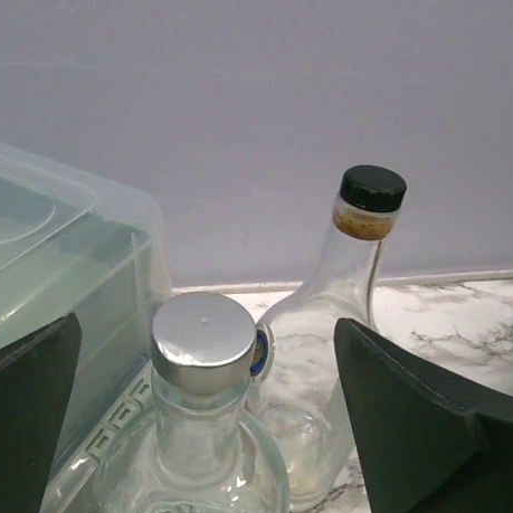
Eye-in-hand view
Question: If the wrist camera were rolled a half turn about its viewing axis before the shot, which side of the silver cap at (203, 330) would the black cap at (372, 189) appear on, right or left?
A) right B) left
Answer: B

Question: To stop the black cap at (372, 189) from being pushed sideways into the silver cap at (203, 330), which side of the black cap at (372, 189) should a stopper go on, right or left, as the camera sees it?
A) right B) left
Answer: B

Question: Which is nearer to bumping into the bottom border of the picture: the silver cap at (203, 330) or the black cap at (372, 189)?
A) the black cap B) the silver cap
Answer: B

